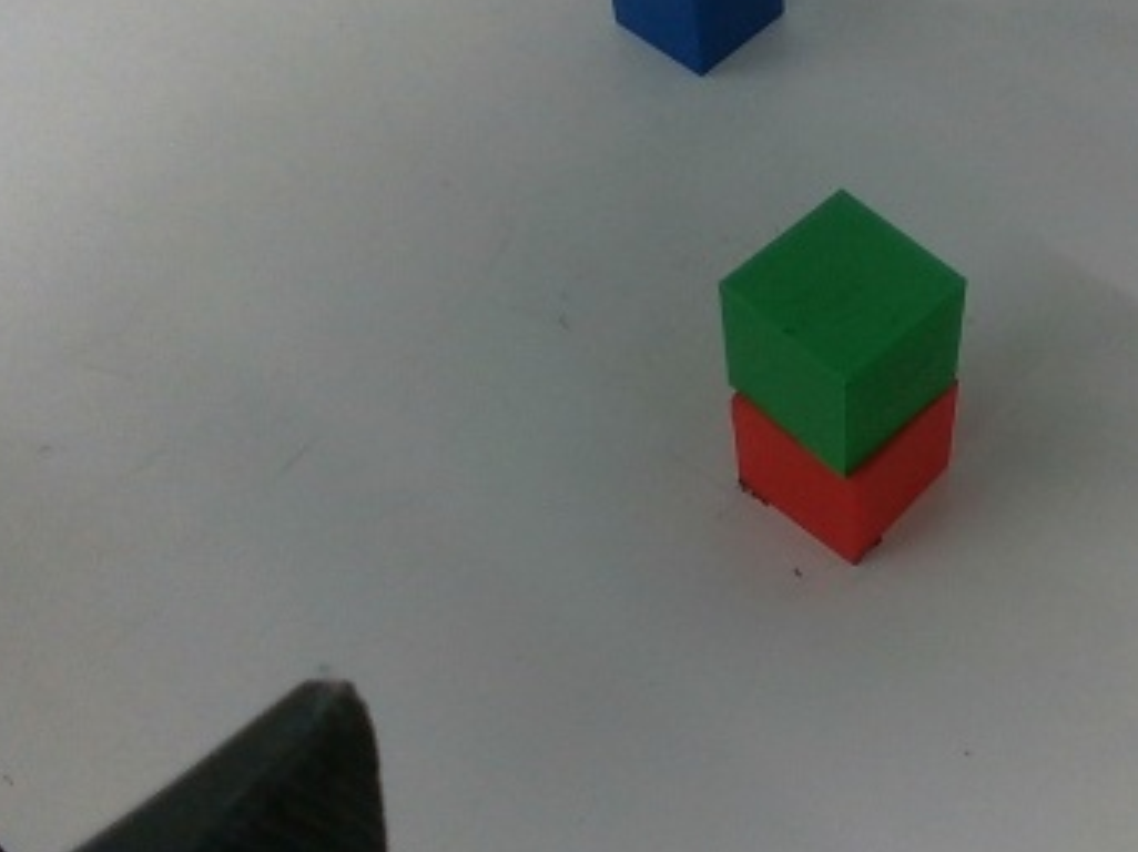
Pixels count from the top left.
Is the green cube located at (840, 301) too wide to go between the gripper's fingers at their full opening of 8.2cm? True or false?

false

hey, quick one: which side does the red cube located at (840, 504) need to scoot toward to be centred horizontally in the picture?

left

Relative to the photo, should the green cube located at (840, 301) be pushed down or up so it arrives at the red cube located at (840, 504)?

down

